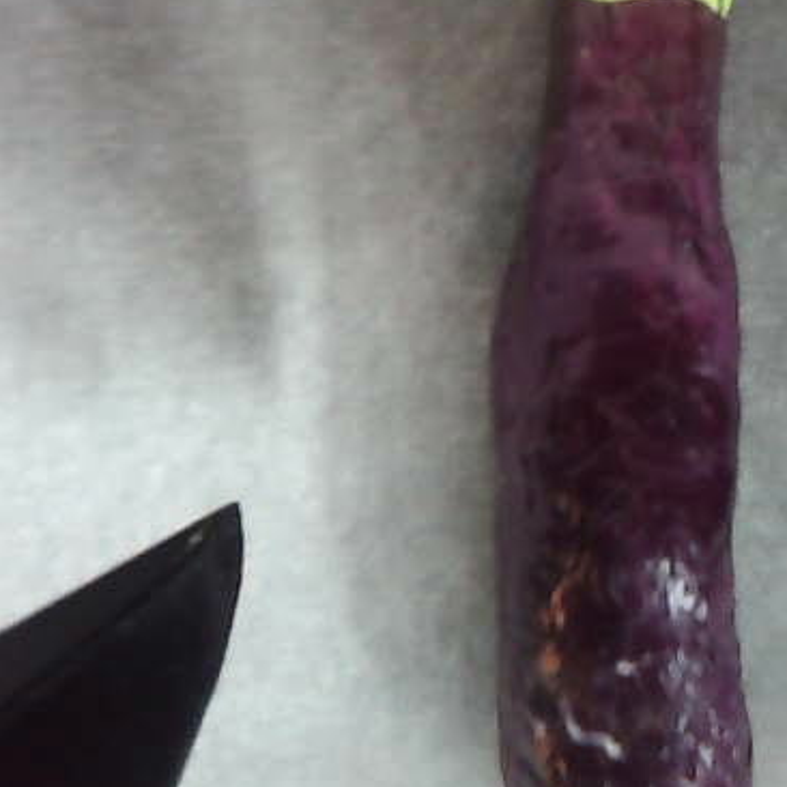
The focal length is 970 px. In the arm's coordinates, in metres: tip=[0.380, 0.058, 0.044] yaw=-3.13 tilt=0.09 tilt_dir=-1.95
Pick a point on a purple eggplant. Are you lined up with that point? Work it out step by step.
Purple eggplant: pixel (624, 463)
Where the gripper would land: (527, 532)
Gap right in the picture ~ 0.012 m
Gap up in the picture ~ 0.013 m
Picture right, in the arm's axes = (cos(yaw), sin(yaw)) = (cos(-3.13), sin(-3.13)) = (-1.000, -0.012)
Picture up, in the arm's axes = (-sin(yaw), cos(yaw)) = (0.012, -1.000)
Move = gap right * picture right + gap up * picture up = 0.012 * (-1.000, -0.012) + 0.013 * (0.012, -1.000) = (-0.012, -0.013) m
Goal = tip + move = (0.380, 0.058) + (-0.012, -0.013) = (0.368, 0.045) m
Length of the move = sqrt((-0.012)**2 + (-0.013)**2) = 0.018 m
Lined up (within 0.02 m)? 0.018 < 0.02, so yes
